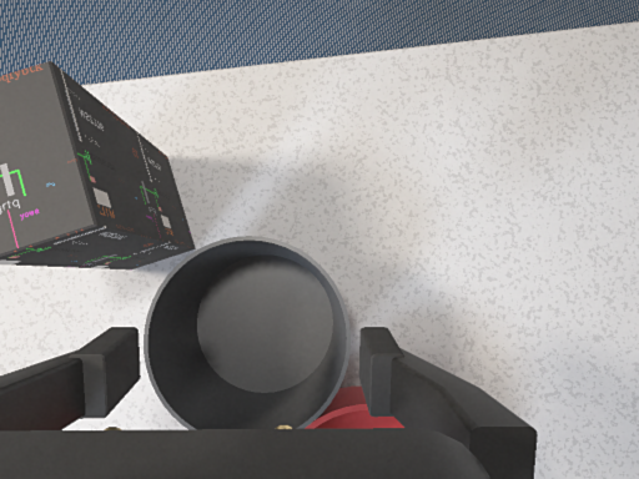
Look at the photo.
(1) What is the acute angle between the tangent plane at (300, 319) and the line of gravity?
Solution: 90 deg.
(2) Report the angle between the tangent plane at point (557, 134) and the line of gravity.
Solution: 90 deg.
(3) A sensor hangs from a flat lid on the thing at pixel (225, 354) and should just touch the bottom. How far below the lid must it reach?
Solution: 6.7 cm.
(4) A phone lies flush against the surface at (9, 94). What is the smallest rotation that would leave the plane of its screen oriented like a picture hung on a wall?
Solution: 90 deg.
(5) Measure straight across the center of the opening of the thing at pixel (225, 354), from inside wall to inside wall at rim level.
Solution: 9.4 cm.
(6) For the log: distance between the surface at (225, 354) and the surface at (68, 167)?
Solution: 15.0 cm.
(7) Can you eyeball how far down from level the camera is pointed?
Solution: 84 deg.
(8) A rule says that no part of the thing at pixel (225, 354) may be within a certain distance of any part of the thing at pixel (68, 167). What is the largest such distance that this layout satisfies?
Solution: 1.8 cm.
